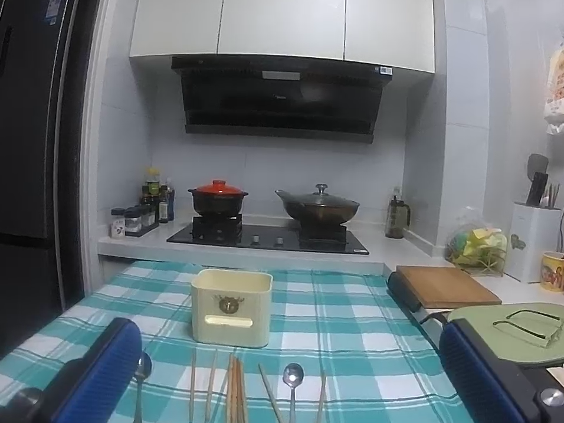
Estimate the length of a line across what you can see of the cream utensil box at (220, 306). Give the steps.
Real span ~ 15.5 cm
Endpoints: (191, 305), (269, 310)
Span in pixels = sqrt((269 - 191)**2 + (310 - 305)**2) = 78 px
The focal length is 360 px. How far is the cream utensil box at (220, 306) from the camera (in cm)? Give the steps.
Depth = focal length * real span / span in pixels = 360 * 15.5 / 78 = 71.5 cm
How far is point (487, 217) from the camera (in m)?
1.22
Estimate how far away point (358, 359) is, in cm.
67.0
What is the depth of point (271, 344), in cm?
72.1
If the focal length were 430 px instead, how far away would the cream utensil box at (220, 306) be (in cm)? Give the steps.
Depth = focal length * real span / span in pixels = 430 * 15.5 / 78 = 85.4 cm
